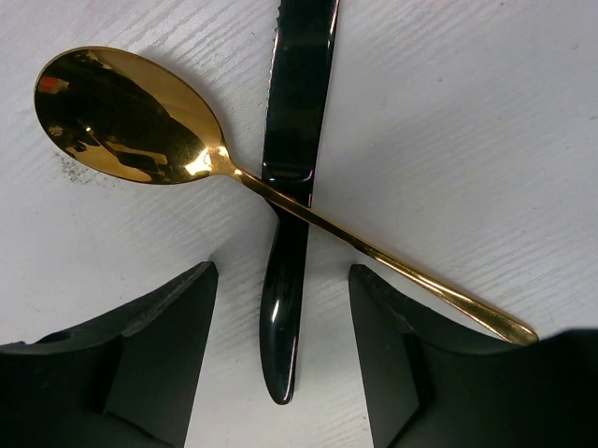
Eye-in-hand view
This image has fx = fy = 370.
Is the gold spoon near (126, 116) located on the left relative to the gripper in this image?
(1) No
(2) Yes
(2)
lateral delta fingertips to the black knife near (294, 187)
0.5 cm right.
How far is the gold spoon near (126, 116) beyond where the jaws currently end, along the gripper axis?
1.3 cm.
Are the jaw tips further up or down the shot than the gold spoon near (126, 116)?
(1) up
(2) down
(2)
